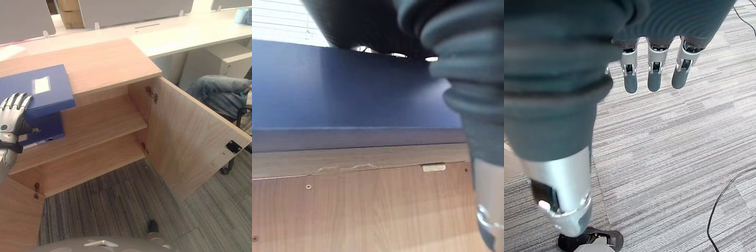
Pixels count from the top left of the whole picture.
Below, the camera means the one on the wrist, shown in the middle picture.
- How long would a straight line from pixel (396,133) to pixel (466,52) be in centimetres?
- 4.0 centimetres
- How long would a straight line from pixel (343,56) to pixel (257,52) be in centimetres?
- 3.5 centimetres
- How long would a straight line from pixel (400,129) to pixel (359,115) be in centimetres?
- 1.9 centimetres
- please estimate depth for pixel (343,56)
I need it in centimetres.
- 8.7 centimetres
